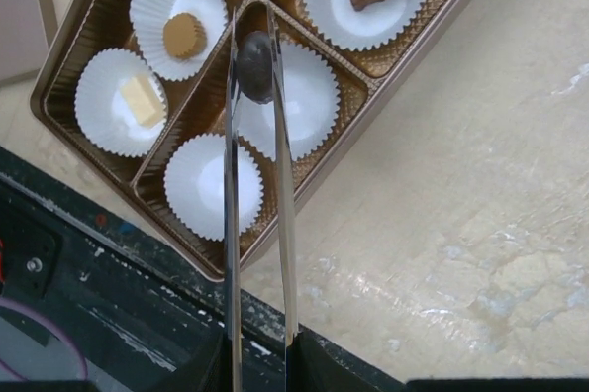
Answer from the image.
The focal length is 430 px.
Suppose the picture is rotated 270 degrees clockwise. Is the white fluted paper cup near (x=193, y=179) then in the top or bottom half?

bottom

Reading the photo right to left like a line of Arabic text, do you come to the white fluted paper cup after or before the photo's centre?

after

